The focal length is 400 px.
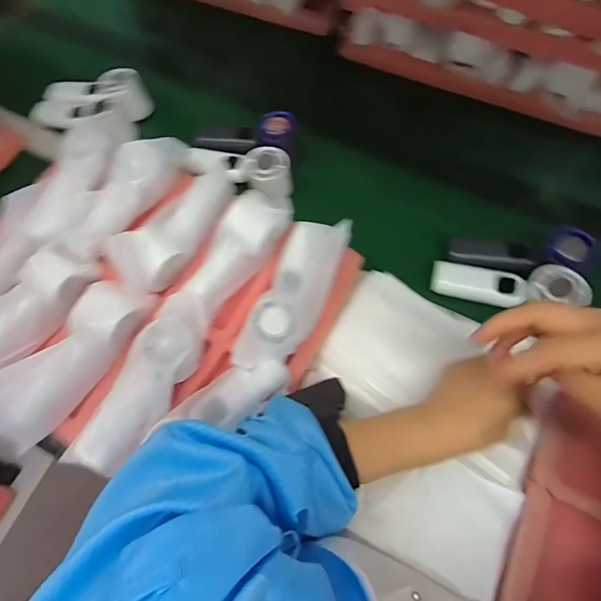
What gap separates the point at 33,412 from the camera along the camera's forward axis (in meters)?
0.399

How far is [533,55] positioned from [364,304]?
17.23 inches

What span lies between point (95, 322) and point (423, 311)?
367mm

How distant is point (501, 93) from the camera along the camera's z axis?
0.597 meters

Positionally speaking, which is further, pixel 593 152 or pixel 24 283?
pixel 593 152

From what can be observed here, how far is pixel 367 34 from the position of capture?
594 mm

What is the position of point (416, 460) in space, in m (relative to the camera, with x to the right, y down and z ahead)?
(0.104, 0.145, 0.390)

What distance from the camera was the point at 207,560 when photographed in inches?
8.57

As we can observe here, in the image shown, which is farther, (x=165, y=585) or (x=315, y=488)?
(x=315, y=488)

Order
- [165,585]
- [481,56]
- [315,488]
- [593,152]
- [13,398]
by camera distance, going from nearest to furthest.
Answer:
[165,585], [315,488], [13,398], [481,56], [593,152]

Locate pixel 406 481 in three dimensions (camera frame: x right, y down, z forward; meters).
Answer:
(0.106, 0.181, 0.434)

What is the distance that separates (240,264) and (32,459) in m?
0.587

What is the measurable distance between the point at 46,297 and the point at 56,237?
76mm

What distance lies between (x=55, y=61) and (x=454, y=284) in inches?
36.85

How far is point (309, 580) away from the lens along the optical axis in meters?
0.226

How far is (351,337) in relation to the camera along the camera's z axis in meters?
0.462

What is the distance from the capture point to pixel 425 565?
0.408m

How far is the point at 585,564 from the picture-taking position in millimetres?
399

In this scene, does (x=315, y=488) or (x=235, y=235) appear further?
(x=235, y=235)

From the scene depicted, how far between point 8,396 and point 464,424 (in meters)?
0.429

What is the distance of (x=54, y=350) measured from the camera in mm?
408

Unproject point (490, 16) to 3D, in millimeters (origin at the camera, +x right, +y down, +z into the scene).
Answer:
(254, -384, 524)

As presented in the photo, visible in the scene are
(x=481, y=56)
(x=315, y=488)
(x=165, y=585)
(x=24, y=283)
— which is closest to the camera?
(x=165, y=585)
